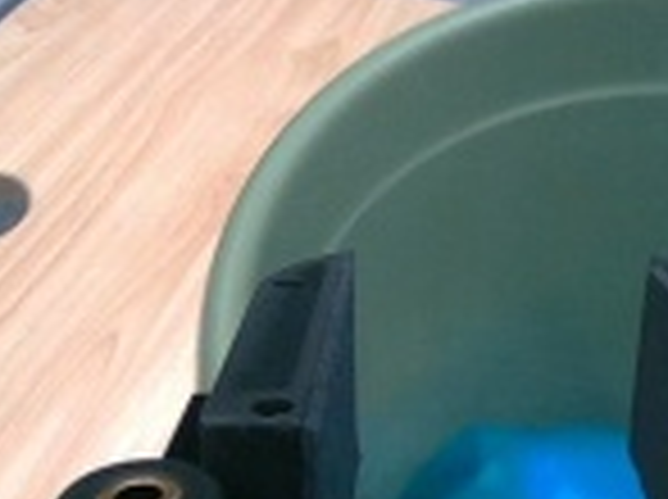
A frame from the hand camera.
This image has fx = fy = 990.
(1) Compare the point at (93,11) with the point at (570,292): which one is closer to the camera? Tell me briefly.
Solution: the point at (570,292)
(2) Between the point at (88,233) and the point at (383,124), which is at greater depth? Answer in a sentence.
Solution: I'd go with the point at (88,233).
(3) How far does the camera sit from the point at (524,74), in cm? Tell me briefly.
Solution: Looks like 24.9 cm.
(4) I need the actual distance from the point at (565,188) to the point at (88,233), not the on-screen one. (in cm) Tell me briefly.
Solution: About 27.6 cm.
(5) Along the viewing direction, how far away is the point at (565,188), in cm? Tell me briefly.
Solution: About 26.2 cm.
(6) What depth does the camera see the point at (411,142) at, in cm? Tell me briefly.
Solution: 23.7 cm, roughly.
